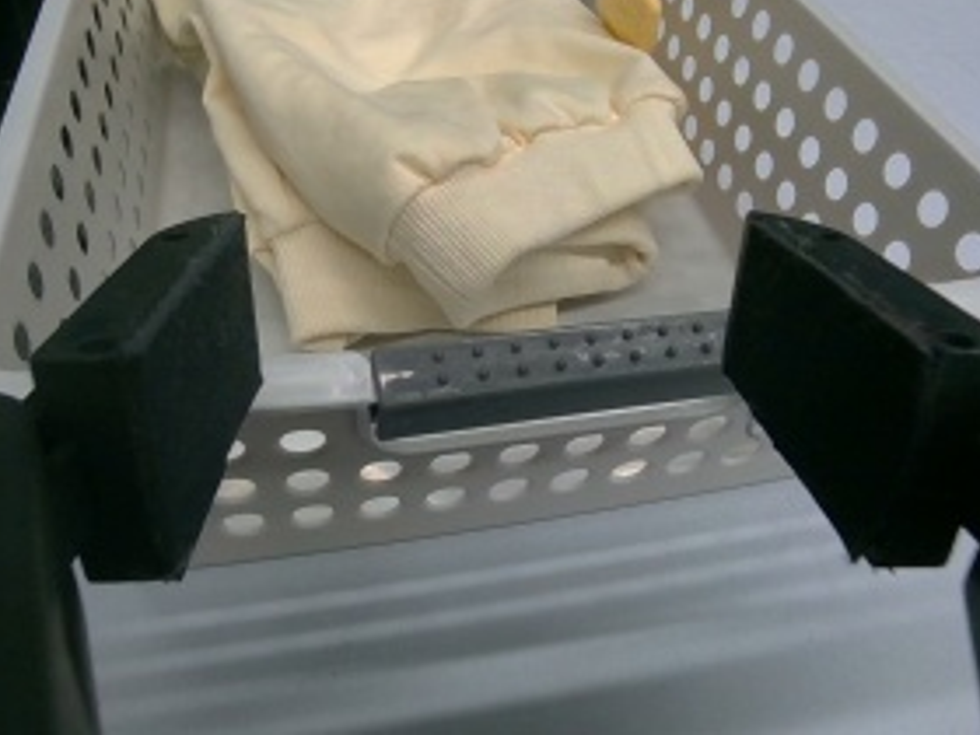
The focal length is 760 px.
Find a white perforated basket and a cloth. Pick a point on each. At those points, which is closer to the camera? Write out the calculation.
White perforated basket: pixel (817, 141), depth ≈ 21.6 cm
Cloth: pixel (446, 134), depth ≈ 19.6 cm
Compare the depths: 19.6 < 21.6
Closer to the camera: cloth
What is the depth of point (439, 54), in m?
0.276
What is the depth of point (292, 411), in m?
0.120
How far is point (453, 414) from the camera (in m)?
0.121
